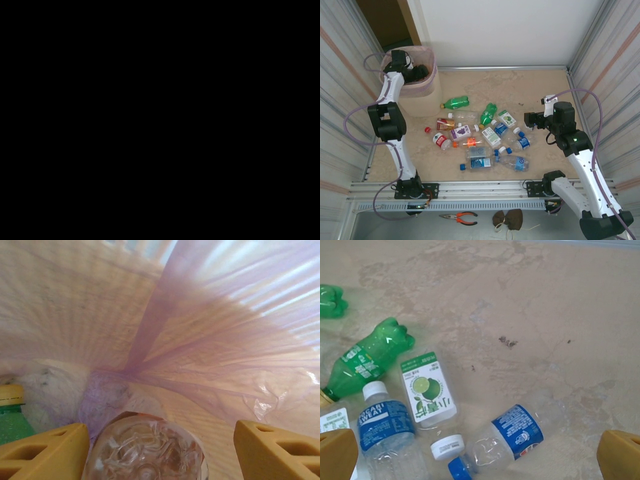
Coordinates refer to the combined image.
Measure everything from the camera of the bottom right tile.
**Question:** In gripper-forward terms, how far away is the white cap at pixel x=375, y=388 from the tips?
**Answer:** about 19.7 centimetres

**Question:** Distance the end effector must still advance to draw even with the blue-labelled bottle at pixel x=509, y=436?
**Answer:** about 13.2 centimetres

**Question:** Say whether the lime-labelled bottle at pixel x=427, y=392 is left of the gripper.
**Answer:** yes

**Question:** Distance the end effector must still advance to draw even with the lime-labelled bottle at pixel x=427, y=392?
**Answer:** about 19.3 centimetres

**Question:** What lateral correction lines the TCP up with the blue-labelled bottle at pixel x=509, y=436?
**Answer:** 3.7 centimetres right

